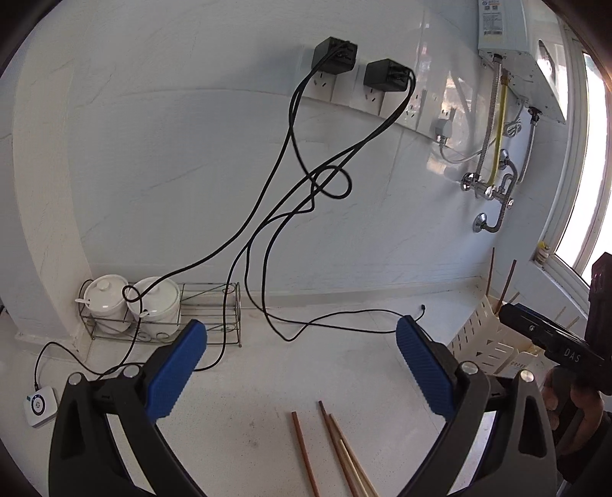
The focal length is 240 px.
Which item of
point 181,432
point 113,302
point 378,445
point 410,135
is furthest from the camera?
point 410,135

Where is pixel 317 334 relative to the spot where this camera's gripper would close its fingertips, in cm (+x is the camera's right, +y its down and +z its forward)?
(3.0, 12.0, 32.0)

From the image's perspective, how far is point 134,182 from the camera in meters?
0.29

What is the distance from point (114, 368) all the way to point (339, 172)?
511mm

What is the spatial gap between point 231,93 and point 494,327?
0.58 meters

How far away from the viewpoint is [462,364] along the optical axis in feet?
0.21

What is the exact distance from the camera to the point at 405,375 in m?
0.38

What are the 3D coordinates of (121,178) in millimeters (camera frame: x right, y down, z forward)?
(-287, -124, 277)

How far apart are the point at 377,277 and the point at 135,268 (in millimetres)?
532

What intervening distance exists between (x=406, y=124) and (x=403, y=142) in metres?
0.04

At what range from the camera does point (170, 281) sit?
1.214 feet

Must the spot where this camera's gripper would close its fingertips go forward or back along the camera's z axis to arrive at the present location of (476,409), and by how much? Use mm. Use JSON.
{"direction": "back", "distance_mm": 85}

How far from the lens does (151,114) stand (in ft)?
0.79

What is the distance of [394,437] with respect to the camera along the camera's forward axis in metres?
0.27

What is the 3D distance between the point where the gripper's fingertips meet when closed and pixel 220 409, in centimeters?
27.3

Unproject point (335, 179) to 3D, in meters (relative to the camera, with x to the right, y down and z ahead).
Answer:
(0.055, -0.130, 0.380)

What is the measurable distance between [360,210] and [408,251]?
7.47 inches

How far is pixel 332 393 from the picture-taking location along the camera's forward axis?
0.34 meters

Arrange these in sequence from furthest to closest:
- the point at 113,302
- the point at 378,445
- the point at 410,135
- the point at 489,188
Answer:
the point at 489,188 → the point at 410,135 → the point at 113,302 → the point at 378,445

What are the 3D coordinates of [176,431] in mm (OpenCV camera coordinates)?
(-179, 249, 227)

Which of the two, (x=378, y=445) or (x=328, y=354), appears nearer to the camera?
(x=378, y=445)

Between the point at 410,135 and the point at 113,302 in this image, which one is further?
the point at 410,135

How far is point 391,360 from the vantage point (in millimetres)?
413

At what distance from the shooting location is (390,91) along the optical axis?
0.30 metres

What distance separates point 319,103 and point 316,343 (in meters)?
0.42

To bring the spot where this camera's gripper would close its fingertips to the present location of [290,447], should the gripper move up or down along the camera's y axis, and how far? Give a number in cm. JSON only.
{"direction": "down", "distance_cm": 23.3}

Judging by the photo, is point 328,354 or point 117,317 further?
point 328,354
